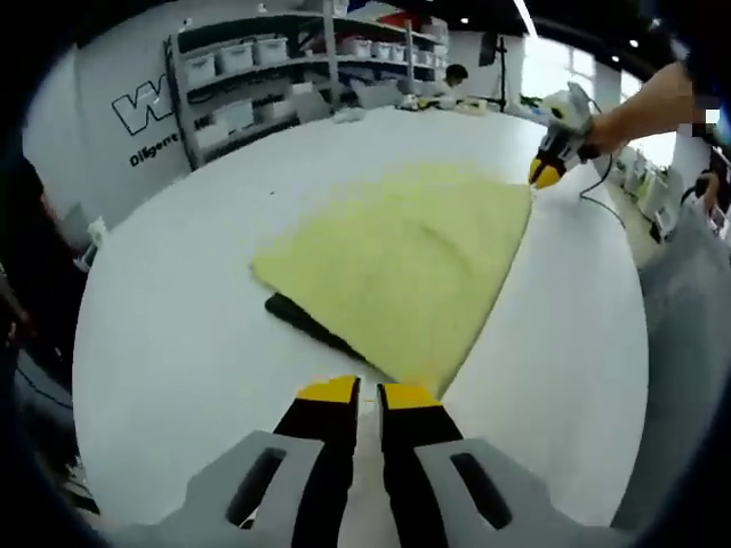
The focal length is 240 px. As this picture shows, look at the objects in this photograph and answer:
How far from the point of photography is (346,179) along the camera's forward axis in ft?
1.268

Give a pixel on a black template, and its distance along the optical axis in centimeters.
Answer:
[311,324], 18.6 centimeters

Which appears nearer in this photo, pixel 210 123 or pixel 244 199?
pixel 244 199

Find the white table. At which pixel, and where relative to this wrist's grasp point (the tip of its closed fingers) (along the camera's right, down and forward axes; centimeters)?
(171, 341), offset (-19.7, 1.9, 5.1)

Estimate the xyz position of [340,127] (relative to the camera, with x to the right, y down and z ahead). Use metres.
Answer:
(-0.109, -0.541, 0.779)

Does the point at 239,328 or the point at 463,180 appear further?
the point at 463,180

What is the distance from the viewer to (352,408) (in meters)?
0.084

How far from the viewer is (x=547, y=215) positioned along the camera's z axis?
291 mm

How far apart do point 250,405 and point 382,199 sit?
285mm

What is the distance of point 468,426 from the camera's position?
124 millimetres

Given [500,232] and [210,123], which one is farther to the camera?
[210,123]

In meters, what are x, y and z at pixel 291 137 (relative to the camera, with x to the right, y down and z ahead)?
(-0.281, -0.486, 0.740)

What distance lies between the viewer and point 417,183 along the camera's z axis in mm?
351

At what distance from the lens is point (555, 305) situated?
181 mm

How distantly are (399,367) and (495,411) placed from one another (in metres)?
0.076

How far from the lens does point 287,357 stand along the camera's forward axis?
0.555 ft

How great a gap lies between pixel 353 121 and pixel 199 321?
93.7cm

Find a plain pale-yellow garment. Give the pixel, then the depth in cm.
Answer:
[406, 264], 22.8 cm

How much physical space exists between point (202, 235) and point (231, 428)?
29.7 cm

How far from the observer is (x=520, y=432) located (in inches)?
4.45
